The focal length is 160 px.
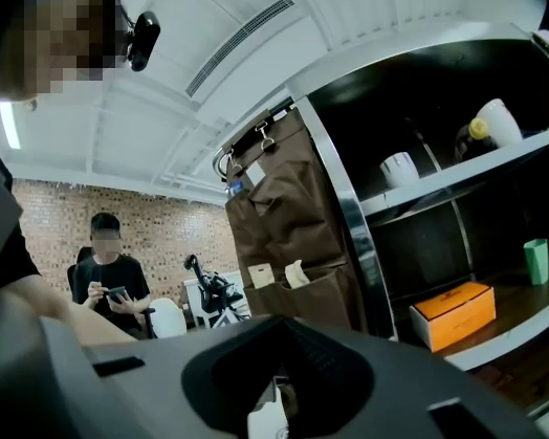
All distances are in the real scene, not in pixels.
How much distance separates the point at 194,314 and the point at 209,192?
7.919 feet

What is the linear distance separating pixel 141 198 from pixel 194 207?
3.249ft

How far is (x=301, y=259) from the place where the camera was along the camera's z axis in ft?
0.89

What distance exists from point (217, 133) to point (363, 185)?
2346 mm

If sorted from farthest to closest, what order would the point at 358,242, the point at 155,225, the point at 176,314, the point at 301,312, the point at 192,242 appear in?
the point at 192,242, the point at 155,225, the point at 176,314, the point at 301,312, the point at 358,242

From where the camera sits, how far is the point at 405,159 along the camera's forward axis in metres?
0.27

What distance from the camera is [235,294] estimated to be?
199.2 cm

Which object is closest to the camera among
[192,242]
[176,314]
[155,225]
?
[176,314]

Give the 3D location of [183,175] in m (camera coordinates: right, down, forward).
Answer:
(-1.618, -0.804, 2.633)

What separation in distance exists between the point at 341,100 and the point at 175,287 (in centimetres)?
287.8

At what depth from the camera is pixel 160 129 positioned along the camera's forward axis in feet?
5.76

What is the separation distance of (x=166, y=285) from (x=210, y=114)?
8.017 ft

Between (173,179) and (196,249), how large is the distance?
131.5cm

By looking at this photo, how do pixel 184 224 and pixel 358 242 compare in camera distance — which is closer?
pixel 358 242

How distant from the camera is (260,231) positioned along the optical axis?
301mm

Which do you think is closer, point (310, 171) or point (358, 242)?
point (358, 242)

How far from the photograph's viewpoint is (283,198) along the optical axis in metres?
0.24

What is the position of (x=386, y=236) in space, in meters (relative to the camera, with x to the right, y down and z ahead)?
(0.420, 0.057, 0.515)

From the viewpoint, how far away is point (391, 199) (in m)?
0.20

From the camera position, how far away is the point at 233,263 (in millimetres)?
3272

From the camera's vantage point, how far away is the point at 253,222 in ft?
0.99

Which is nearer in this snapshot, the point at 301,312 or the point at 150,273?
the point at 301,312

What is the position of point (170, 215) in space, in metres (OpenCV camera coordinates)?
(-1.840, -0.102, 2.561)
